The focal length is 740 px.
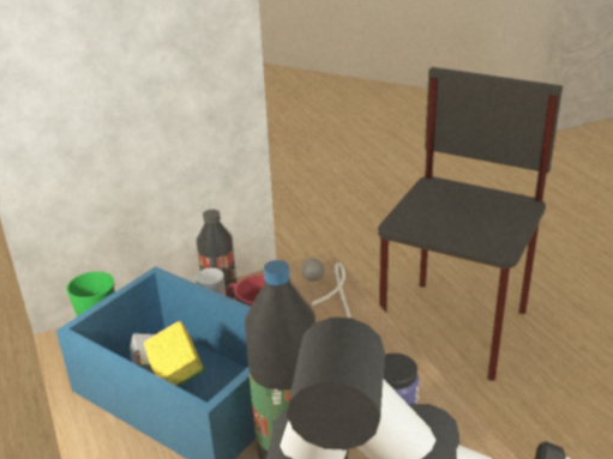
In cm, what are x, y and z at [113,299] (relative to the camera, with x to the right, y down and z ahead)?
(-29.9, 10.8, 116.5)

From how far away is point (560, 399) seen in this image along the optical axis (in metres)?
2.268

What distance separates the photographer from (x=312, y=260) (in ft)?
4.511

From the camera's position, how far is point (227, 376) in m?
1.175

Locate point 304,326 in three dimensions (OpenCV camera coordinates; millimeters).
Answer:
(-3, 117, 898)

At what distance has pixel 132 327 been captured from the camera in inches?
47.97

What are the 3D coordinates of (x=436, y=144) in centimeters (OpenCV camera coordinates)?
(43.5, -28.6, 248.9)

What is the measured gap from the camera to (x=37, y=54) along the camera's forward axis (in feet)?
4.619

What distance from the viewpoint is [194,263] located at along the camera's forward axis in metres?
1.772

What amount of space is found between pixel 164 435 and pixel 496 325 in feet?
4.649

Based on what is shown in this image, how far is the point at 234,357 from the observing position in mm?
1198

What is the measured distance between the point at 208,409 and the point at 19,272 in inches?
32.14

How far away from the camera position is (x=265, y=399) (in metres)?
0.944

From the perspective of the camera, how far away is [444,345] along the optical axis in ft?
8.216
